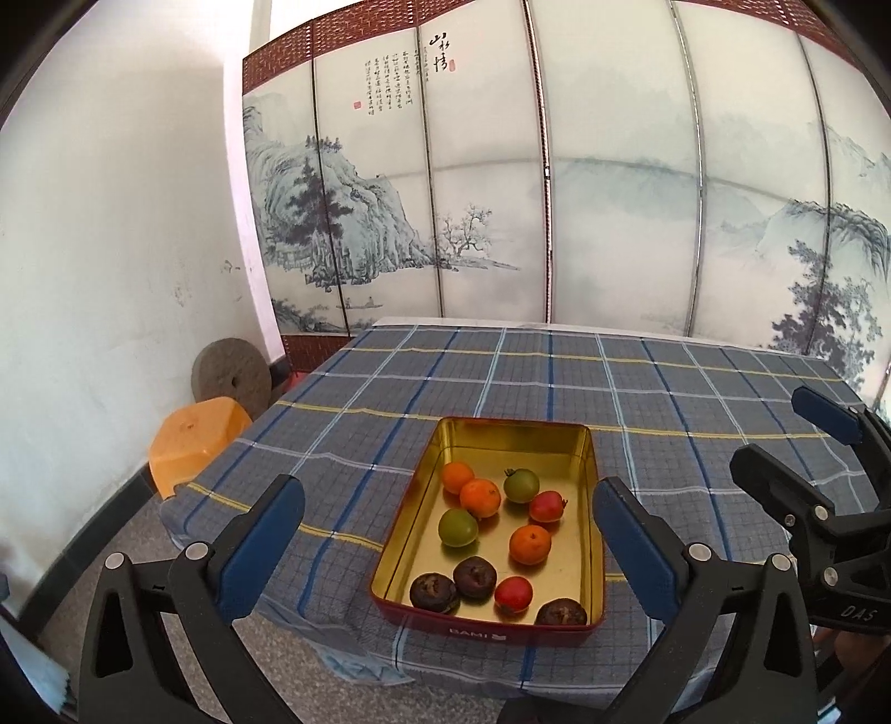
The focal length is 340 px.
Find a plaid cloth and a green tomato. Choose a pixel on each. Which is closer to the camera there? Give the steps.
Plaid cloth: at (666, 411), depth ~ 43.9 cm
Green tomato: at (521, 483), depth ~ 32.4 cm
Compare the depths: 32.4 < 43.9
Answer: green tomato
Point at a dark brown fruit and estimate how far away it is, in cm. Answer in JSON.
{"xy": [474, 576], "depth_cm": 24.4}
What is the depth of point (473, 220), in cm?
112.1
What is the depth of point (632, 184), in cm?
78.1
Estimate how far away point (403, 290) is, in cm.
142.3
